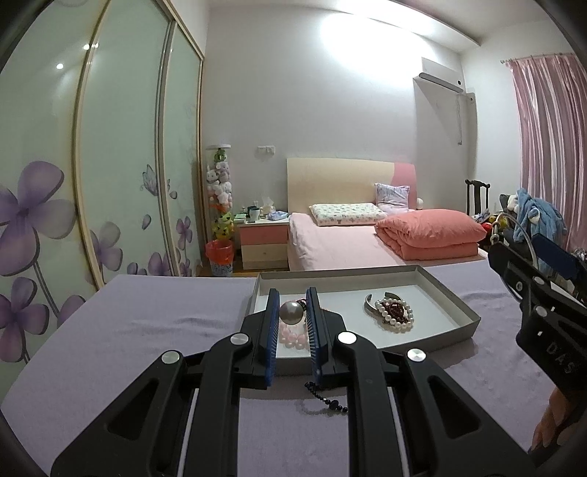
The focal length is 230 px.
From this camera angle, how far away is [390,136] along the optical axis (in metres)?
2.152

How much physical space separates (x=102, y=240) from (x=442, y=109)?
137.03 inches

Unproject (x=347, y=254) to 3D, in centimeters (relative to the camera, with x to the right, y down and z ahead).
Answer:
(33.2, 9.6, 134.2)

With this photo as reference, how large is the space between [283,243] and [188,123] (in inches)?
55.58

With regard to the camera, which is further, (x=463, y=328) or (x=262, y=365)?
(x=463, y=328)

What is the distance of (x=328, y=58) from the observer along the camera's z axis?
1847 millimetres

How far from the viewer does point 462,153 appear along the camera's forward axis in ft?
7.423

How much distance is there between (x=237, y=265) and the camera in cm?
214.3

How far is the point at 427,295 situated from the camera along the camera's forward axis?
36.2 centimetres

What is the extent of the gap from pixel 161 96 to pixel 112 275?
1.155 metres

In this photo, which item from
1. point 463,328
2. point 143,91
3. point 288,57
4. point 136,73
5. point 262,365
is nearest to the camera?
point 262,365

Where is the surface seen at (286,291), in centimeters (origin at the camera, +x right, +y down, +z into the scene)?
(-1.1, 9.5, 39.7)

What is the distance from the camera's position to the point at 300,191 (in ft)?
7.179

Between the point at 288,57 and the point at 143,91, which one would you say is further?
the point at 288,57

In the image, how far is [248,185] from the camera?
219.5 centimetres

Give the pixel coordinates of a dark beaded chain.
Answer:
(326, 397)

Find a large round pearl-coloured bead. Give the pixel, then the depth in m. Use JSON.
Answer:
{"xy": [291, 312], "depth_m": 0.119}

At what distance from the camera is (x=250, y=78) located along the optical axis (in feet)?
6.117

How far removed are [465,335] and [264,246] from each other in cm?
187.7
